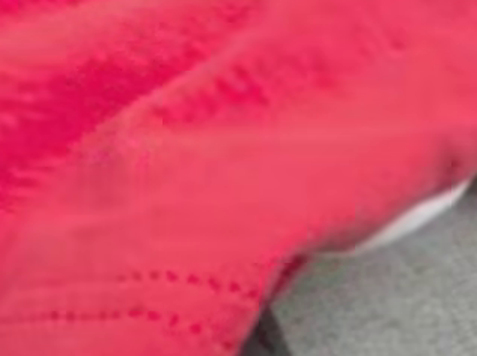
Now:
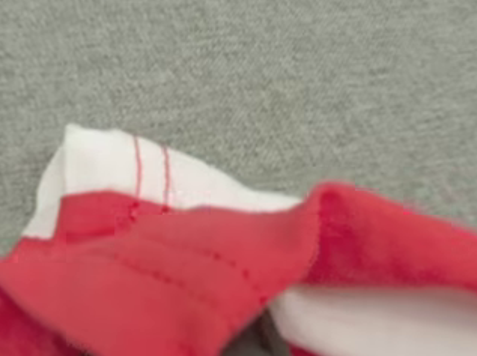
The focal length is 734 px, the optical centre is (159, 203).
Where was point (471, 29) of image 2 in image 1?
out of view
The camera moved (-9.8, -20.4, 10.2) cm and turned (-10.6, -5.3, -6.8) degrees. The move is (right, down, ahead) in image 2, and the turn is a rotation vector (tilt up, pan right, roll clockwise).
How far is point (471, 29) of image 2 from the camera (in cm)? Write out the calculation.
In image 1: out of view, so can't triangulate
Estimated depth ≈ 17.2 cm
